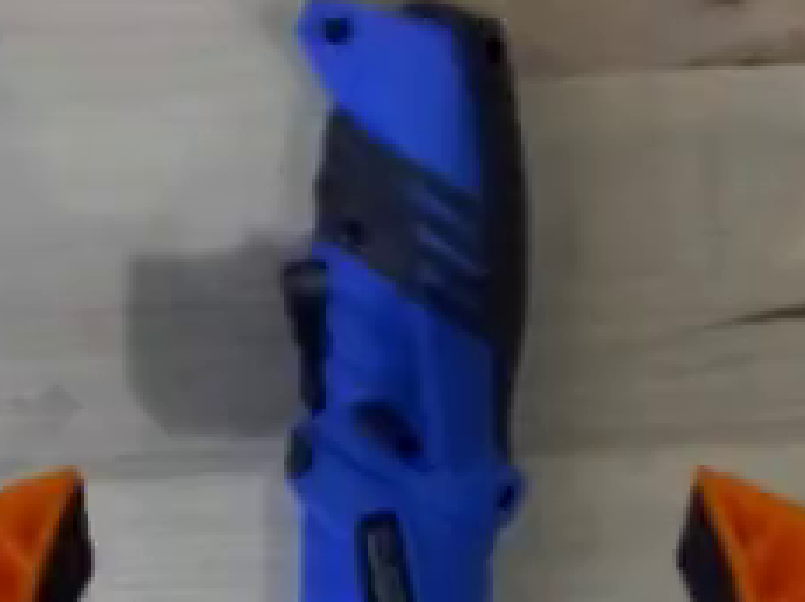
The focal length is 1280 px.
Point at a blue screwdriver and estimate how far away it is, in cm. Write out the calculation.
Position in the image: (397, 474)
Opposite edges: (288, 447), (509, 447)
Size in the image = 509 - 288 = 221 px
Actual size: about 5.4 cm
Distance from the camera = focal length * actual size / size in the image = 1280 * 5.4 / 221 = 31.3 cm
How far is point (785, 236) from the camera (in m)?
0.34
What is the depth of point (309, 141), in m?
0.33
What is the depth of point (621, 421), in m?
0.36
